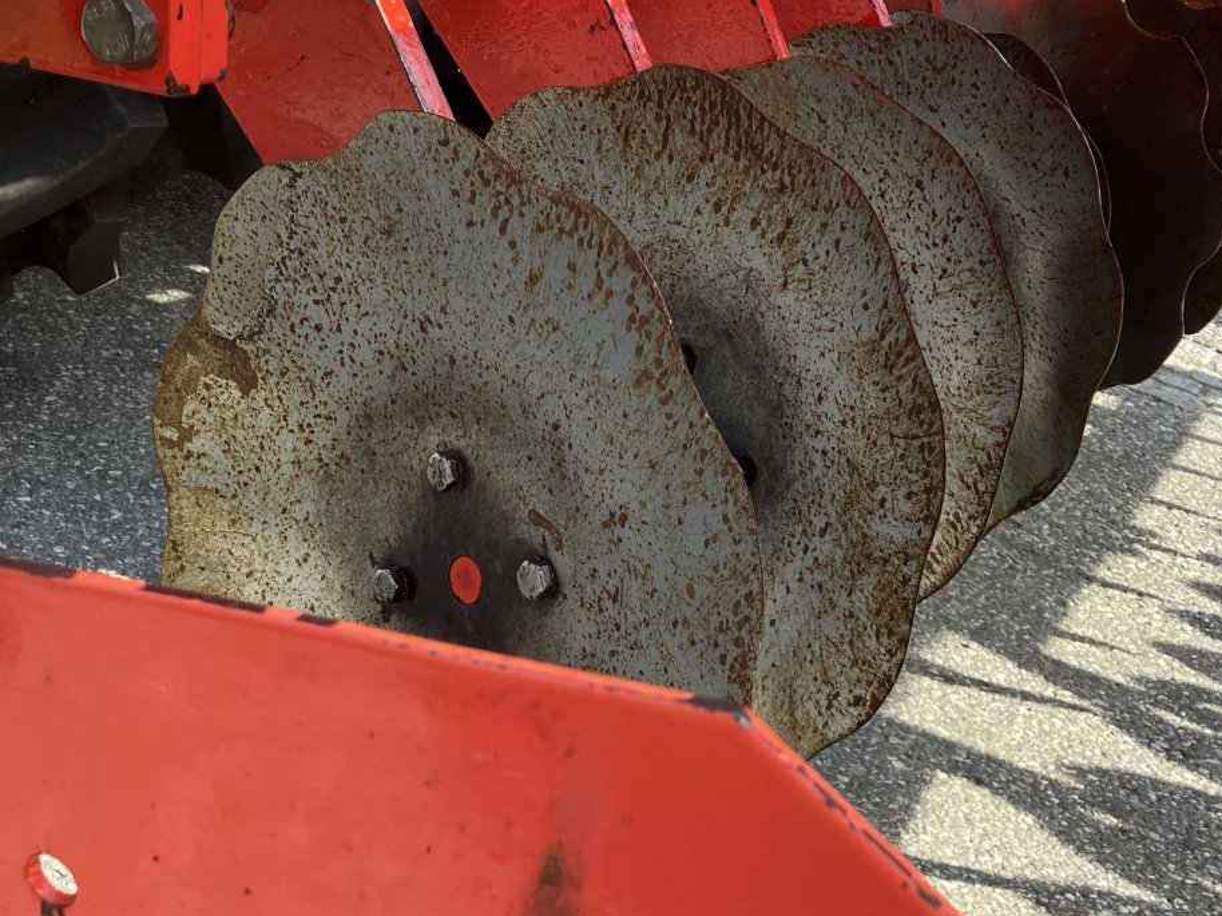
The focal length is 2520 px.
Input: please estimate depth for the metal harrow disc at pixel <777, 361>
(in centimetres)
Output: Somewhere near 180.4 centimetres.
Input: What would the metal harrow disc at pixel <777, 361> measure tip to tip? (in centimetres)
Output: Somewhere around 46.7 centimetres.
